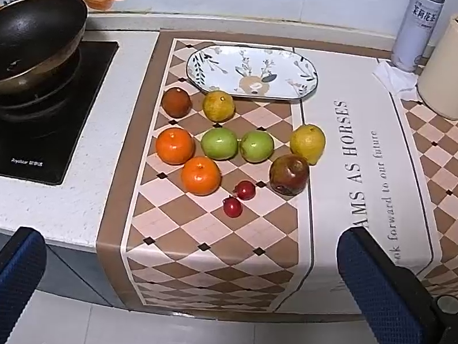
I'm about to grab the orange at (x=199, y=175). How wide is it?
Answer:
6.3 centimetres
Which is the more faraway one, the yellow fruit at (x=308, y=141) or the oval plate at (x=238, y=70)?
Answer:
The oval plate
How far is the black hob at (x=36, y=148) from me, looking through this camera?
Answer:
63.3 centimetres
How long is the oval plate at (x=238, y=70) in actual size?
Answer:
28.3 centimetres
